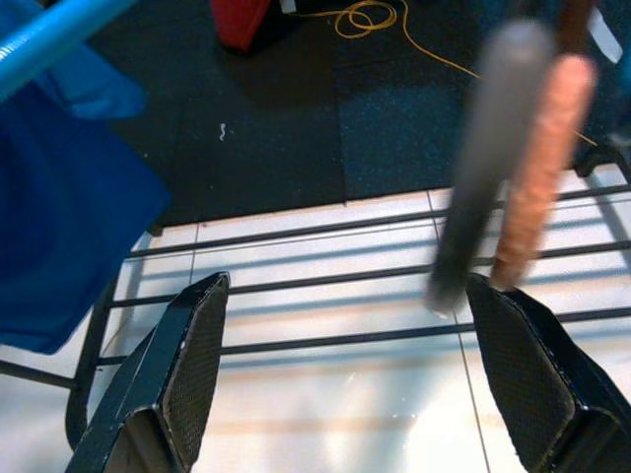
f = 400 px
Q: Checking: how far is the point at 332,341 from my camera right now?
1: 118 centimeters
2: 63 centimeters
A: 2
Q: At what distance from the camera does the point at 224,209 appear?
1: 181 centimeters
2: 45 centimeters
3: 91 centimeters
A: 3
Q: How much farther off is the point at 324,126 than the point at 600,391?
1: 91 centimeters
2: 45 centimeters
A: 1
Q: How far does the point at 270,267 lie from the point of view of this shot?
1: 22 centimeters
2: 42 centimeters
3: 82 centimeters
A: 3
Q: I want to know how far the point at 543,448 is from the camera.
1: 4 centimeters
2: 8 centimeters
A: 2
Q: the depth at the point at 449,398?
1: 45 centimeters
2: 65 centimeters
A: 2
